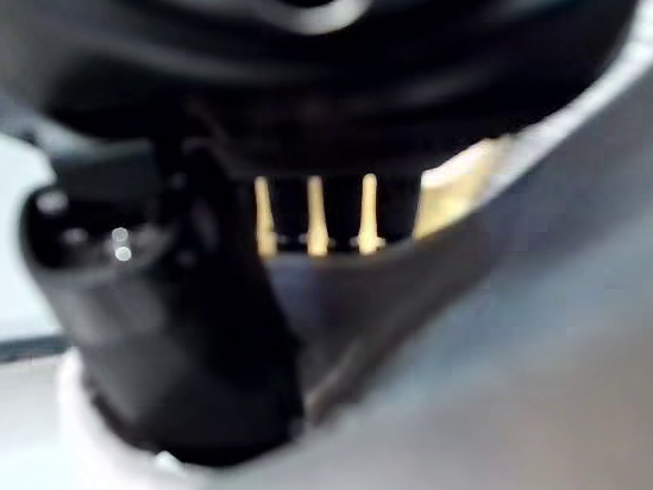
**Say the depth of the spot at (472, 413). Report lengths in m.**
0.066 meters.

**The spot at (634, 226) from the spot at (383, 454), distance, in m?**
0.074 meters.

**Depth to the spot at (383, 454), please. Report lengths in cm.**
6.6 centimeters.

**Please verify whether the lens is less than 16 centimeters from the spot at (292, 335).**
Yes.

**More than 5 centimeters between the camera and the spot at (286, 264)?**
Yes.

